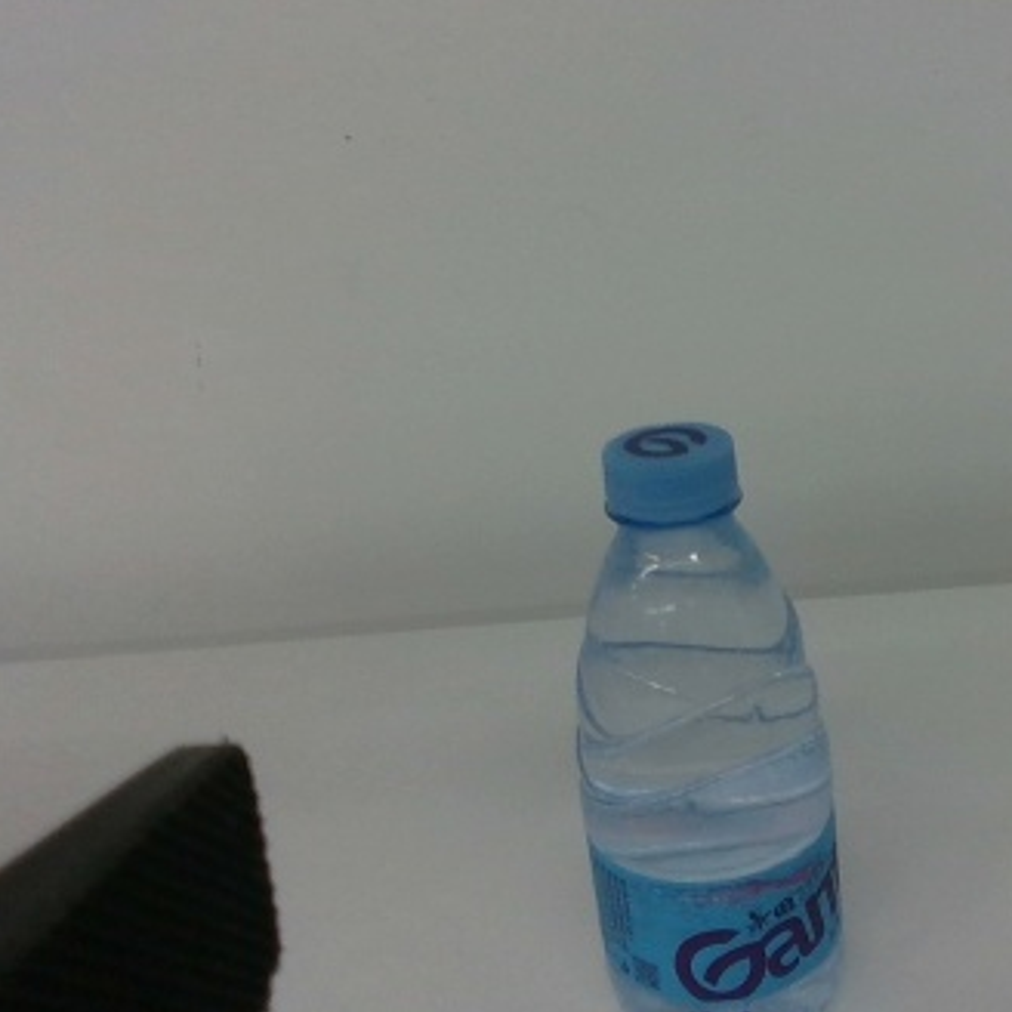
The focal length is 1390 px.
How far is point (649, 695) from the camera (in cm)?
31.6
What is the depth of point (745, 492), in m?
0.635
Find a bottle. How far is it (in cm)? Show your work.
Position in the image: (708, 782)
Endpoints: (577, 742), (823, 724)
Size in pixels = √((823 − 577)² + (742 − 724)²) = 247 px
Actual size ≈ 5.9 cm
Depth = focal length × actual size / size in pixels = 1390 × 5.9 / 247 = 33.2 cm
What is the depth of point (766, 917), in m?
0.335
